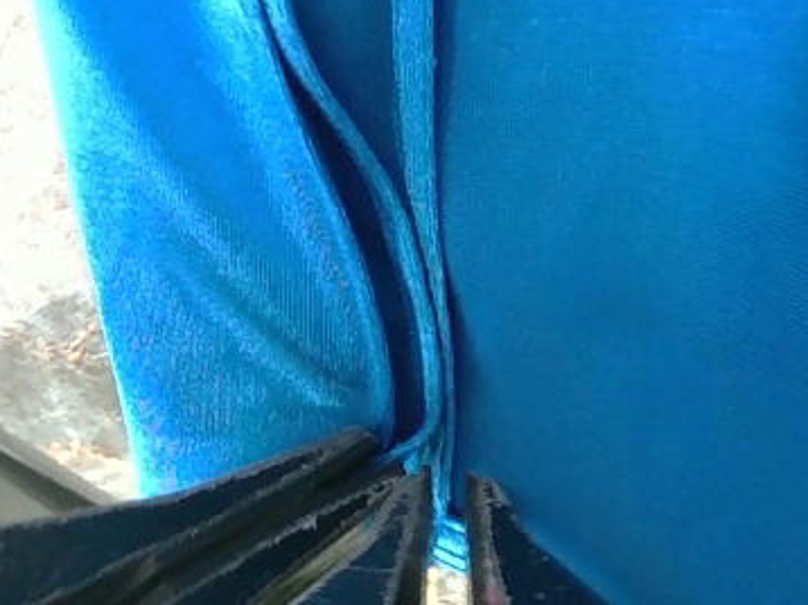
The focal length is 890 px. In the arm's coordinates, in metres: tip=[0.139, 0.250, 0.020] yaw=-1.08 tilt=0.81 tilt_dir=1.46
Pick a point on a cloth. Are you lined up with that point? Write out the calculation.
Cloth: pixel (596, 165)
Where the gripper would land, going straight down: (460, 489)
Offset right in the picture ~ 0.022 m
Offset up in the picture ~ 0.058 m
Picture right, in the arm's axes = (cos(yaw), sin(yaw)) = (cos(-1.08), sin(-1.08)) = (0.471, -0.882)
Picture up, in the arm's axes = (-sin(yaw), cos(yaw)) = (0.882, 0.471)
Move = offset right * picture right + offset up * picture up = 0.022 * (0.471, -0.882) + 0.058 * (0.882, 0.471) = (0.062, 0.008) m
Goal = tip + move = (0.139, 0.250) + (0.062, 0.008) = (0.201, 0.258) m
Distance to move = sqrt(0.062**2 + 0.008**2) = 0.063 m
Lined up (within 0.02 m)? 0.063 >= 0.02, so no
